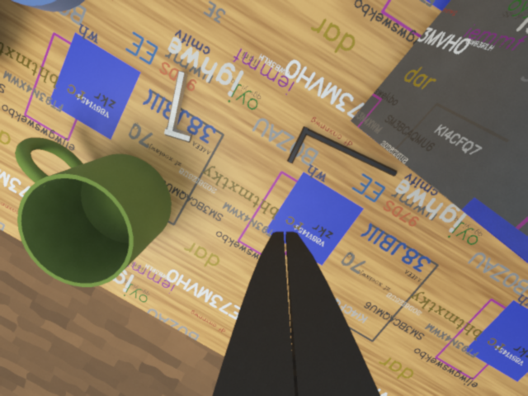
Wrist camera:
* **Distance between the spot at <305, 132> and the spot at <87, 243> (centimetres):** 21
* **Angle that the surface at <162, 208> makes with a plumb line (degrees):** 0
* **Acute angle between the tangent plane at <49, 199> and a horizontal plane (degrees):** 90
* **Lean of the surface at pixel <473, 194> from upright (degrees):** 29
